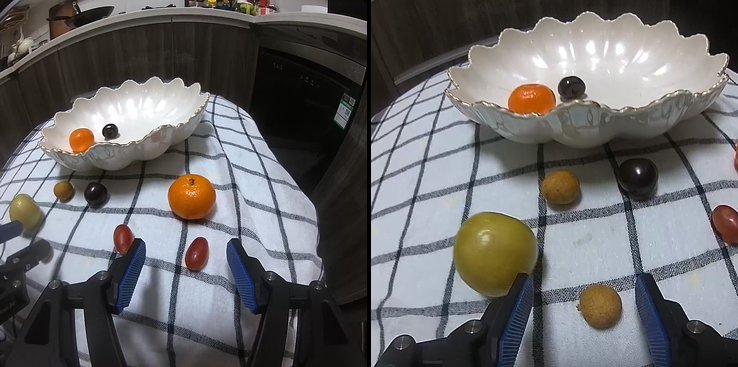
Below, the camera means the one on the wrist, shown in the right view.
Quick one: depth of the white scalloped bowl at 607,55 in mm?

296 mm.

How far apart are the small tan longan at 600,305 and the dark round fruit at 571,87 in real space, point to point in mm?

207 mm.

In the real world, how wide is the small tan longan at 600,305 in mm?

22 mm.

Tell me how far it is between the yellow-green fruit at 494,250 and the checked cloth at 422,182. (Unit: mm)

154 mm.

